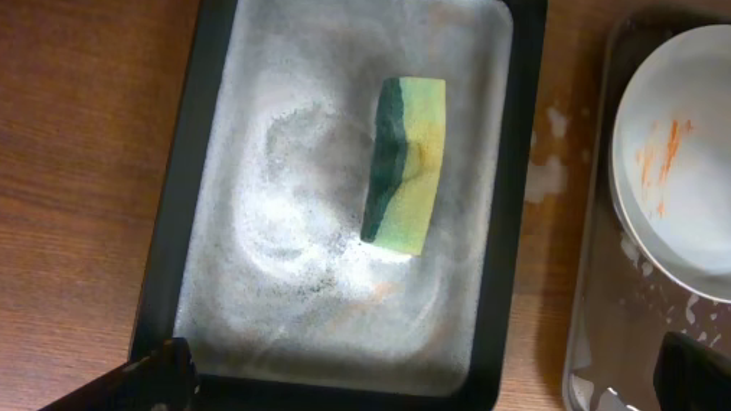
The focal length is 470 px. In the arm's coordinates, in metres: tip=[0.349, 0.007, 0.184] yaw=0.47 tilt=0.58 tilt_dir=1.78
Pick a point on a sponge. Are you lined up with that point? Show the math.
Sponge: at (410, 105)
Where the gripper would land: (374, 283)
Gap right in the picture ≈ 0.014 m
Gap up in the picture ≈ 0.095 m
Picture right, in the arm's axes = (cos(yaw), sin(yaw)) = (cos(0.47), sin(0.47)) = (0.892, 0.453)
Picture up, in the arm's axes = (-sin(yaw), cos(yaw)) = (-0.453, 0.892)
Move = gap right × picture right + gap up × picture up = 0.014 × (0.892, 0.453) + 0.095 × (-0.453, 0.892) = (-0.031, 0.091) m
New position = tip + move = (0.349, 0.007) + (-0.031, 0.091) = (0.318, 0.098) m
Distance to move = √((-0.031)² + 0.091²) = 0.096 m
Lined up (within 0.02 m)? 0.096 ≥ 0.02, so no
